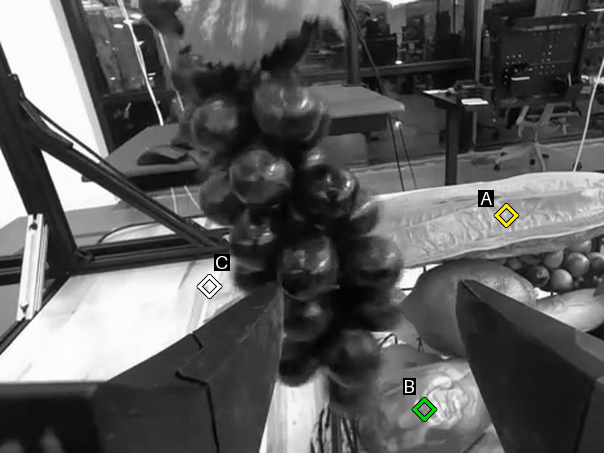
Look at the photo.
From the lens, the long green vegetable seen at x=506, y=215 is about 248mm away.
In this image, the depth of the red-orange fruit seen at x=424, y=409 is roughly 215mm.
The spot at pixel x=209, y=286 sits 577mm from the camera.
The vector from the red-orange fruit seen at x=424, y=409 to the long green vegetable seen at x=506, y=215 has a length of 128mm.
